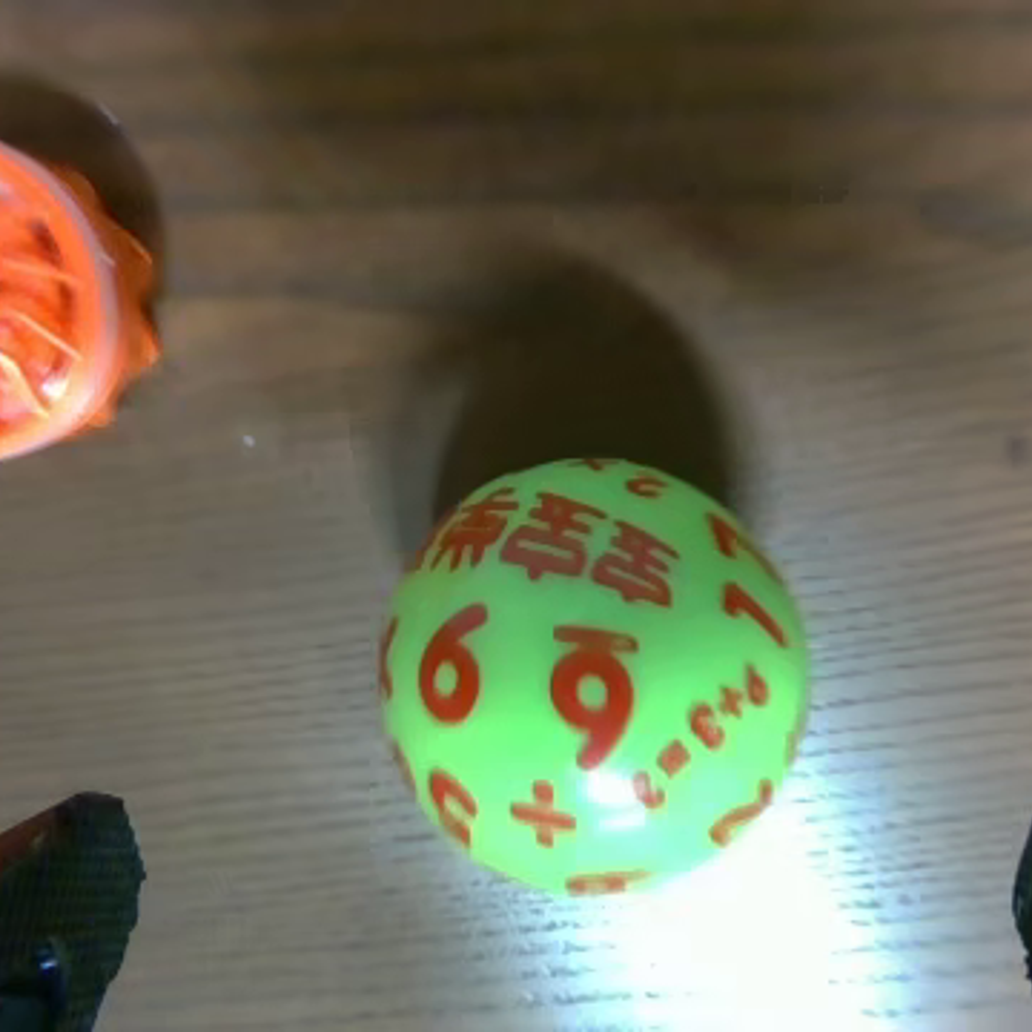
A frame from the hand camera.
Measure the width of the ball from the image. (Unit: centimeters) Tell me briefly.

Just about 5.9 centimetres.

Find the depth of the ball. (Unit: centimeters) Tell me briefly.

The ball sits about 11.6 centimetres away.

